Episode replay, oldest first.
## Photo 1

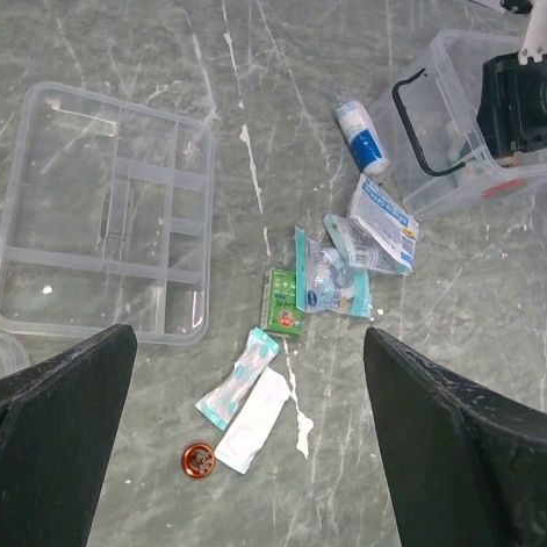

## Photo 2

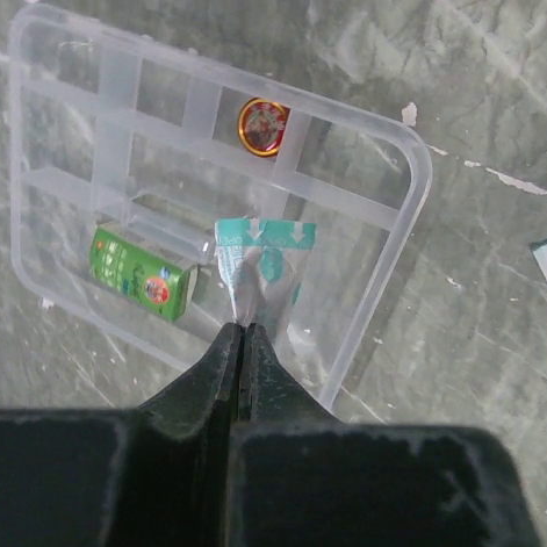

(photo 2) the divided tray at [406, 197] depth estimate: 191mm
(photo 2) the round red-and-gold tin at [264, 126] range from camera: 201mm
